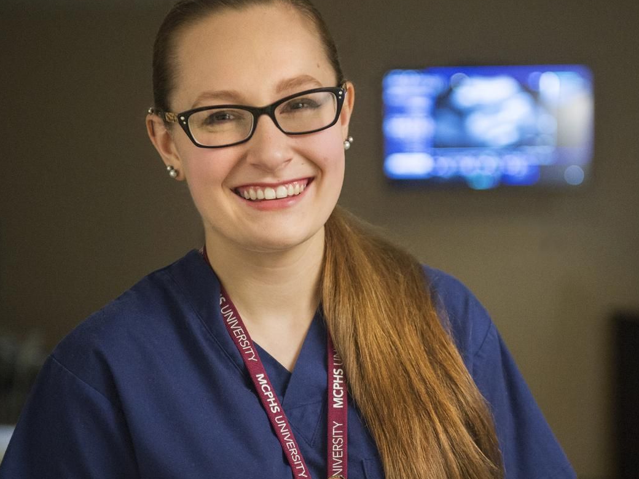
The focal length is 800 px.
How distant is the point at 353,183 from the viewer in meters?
4.09

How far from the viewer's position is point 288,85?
1.14 metres

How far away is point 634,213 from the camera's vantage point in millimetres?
4030

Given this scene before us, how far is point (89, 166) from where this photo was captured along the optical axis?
4.25 m

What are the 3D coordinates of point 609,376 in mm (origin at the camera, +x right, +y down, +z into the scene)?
(1456, 687, 4037)

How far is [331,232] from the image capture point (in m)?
1.38

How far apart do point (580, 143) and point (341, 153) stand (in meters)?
2.99

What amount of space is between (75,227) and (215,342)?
3.26m

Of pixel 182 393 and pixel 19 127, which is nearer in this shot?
pixel 182 393

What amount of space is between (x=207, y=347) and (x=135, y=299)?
0.14 metres

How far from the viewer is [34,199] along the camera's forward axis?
4299 millimetres

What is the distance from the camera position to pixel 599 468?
4.03 metres

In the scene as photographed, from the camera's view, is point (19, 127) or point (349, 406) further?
point (19, 127)

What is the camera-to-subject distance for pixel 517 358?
4089mm

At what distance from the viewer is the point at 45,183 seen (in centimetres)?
429

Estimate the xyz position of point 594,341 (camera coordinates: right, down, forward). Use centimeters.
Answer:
(139, 51, 405)

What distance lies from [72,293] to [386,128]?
1901mm

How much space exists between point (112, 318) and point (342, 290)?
1.20 feet

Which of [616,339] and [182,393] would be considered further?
[616,339]

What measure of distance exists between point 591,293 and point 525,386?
2.85 meters

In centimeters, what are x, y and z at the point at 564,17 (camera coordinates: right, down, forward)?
(123, -111, 402)
